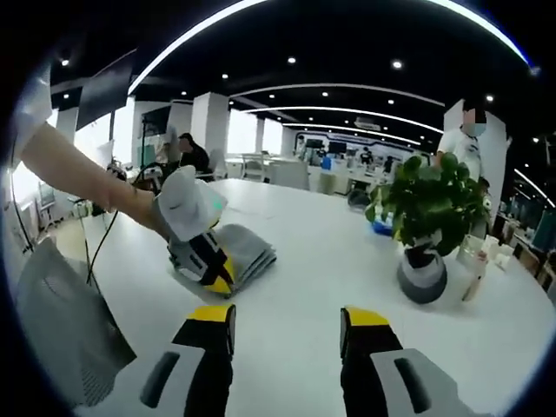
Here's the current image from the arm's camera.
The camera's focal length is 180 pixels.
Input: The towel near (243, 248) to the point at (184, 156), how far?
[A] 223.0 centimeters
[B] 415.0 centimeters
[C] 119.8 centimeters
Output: A
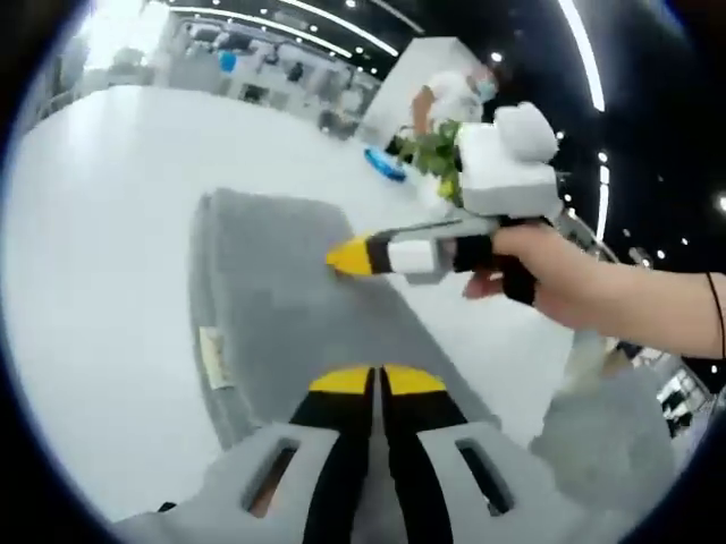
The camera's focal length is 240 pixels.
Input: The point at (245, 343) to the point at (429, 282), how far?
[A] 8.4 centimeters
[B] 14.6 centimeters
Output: B
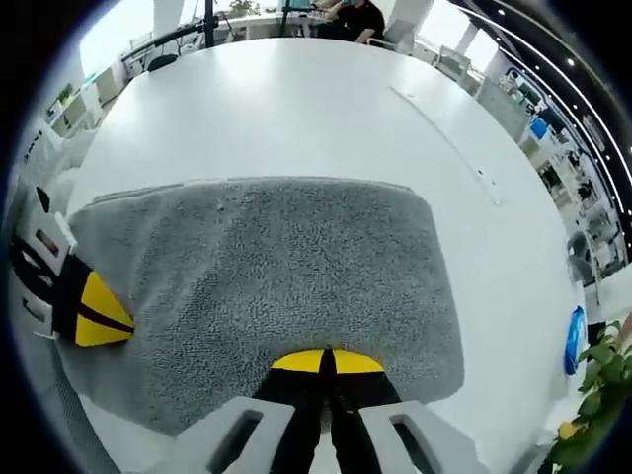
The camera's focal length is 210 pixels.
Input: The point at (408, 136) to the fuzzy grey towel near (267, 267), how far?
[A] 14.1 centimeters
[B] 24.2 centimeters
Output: B
